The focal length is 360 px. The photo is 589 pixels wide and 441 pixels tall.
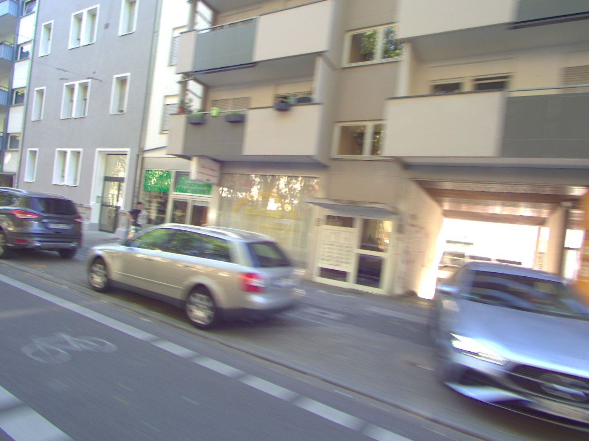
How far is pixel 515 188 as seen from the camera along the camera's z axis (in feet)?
31.7

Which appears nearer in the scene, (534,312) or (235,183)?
(534,312)

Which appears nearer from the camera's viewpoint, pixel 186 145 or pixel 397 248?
pixel 397 248

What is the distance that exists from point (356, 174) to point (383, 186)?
35.7 inches

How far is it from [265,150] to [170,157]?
229 inches

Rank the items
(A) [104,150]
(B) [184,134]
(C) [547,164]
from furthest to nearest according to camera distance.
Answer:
(A) [104,150], (B) [184,134], (C) [547,164]

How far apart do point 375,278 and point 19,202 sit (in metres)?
10.9

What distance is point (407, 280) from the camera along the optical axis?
36.6 ft

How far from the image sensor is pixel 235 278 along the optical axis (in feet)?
16.5

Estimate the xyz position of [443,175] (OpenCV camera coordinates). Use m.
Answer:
(3.91, -1.14, 9.85)

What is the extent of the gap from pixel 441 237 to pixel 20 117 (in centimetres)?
2513

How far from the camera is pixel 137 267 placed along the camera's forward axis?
19.6 feet

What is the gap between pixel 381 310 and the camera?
8085mm

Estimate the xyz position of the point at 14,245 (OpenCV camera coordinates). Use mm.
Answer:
(-6604, 571, 8162)

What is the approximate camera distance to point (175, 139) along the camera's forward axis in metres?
12.5

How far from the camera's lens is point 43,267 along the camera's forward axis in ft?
26.8

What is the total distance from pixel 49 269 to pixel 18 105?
19.0m

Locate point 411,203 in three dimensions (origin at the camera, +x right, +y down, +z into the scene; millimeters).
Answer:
(3322, -460, 10615)

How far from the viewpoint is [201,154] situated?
470 inches

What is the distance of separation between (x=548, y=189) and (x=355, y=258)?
499 cm

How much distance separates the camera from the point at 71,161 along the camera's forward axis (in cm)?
1797

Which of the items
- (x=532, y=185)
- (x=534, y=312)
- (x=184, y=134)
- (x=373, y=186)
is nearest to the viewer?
(x=534, y=312)
